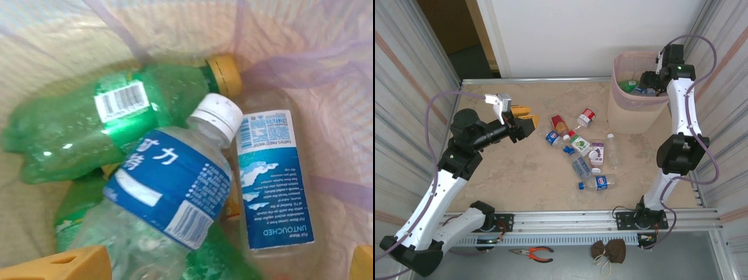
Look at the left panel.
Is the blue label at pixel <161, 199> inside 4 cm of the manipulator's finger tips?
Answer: no
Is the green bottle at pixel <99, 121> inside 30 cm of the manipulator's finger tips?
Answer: yes
